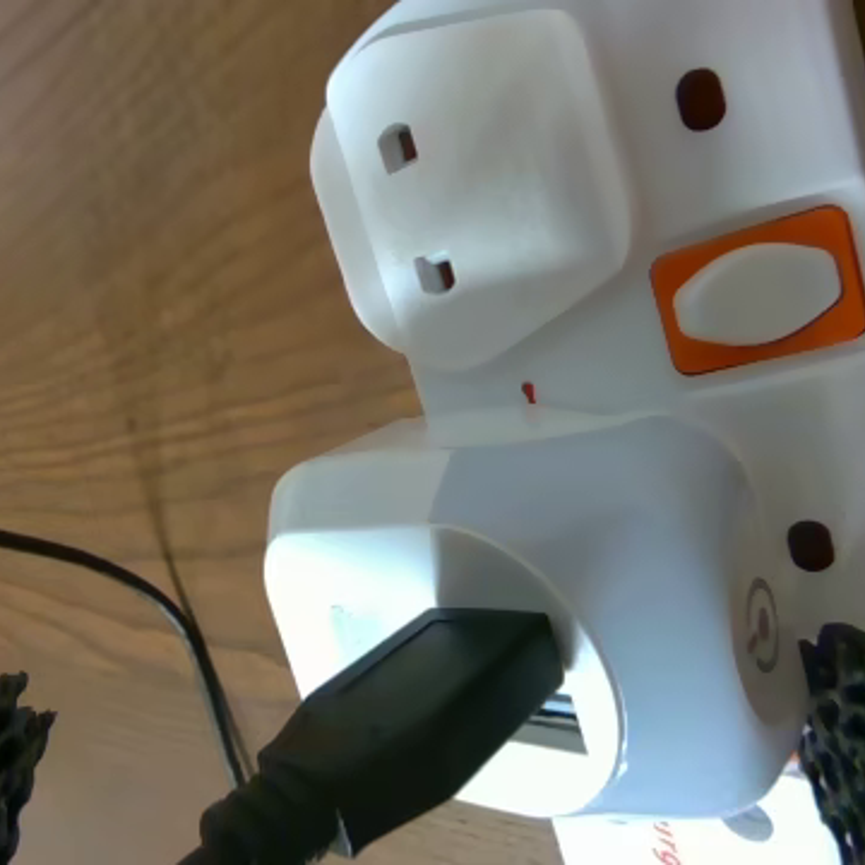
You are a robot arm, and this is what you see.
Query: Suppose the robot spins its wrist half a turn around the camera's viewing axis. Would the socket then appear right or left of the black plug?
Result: left
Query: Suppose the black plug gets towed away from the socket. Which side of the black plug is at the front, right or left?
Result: left
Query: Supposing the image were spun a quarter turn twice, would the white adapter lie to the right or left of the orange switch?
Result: right
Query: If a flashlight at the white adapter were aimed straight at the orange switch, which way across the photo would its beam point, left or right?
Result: right
